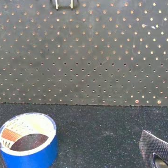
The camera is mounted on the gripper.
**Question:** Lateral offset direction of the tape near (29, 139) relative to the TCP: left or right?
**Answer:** left

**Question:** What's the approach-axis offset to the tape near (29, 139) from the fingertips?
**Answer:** 13.4 cm more.

